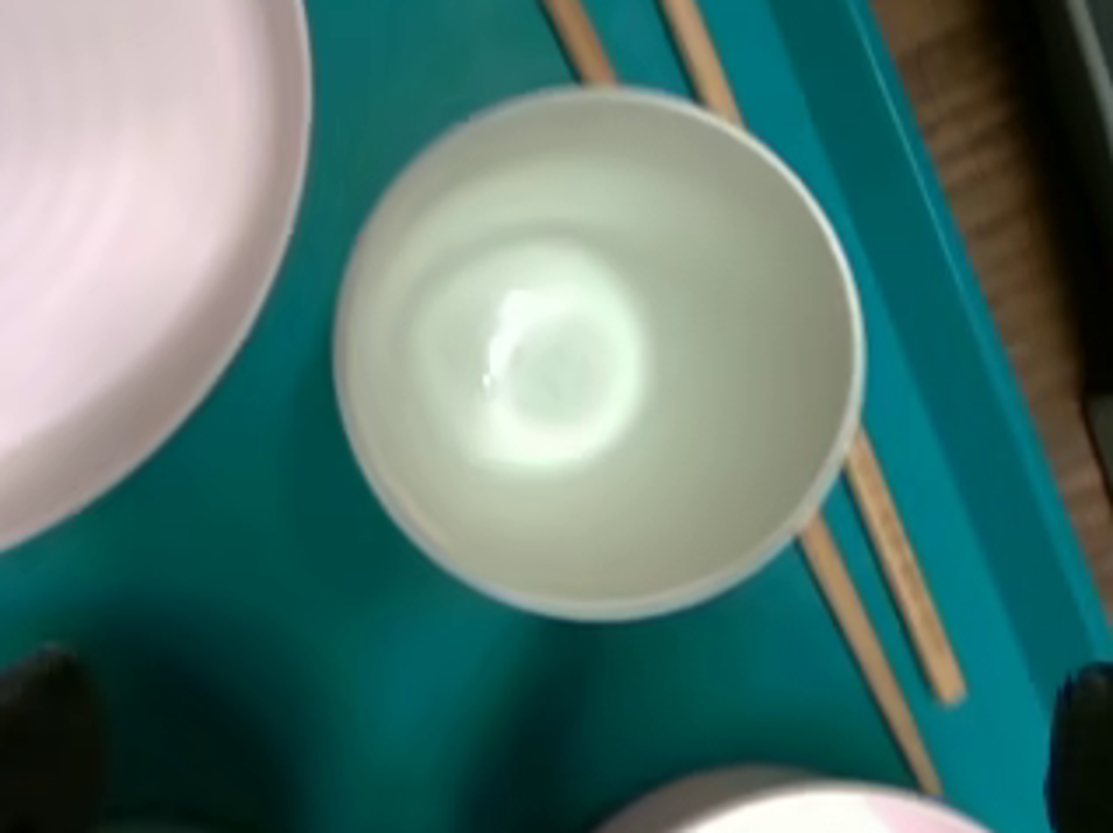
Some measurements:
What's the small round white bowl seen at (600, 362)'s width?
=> Something like 7.7 cm.
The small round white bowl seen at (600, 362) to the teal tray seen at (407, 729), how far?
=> Roughly 10.1 cm.
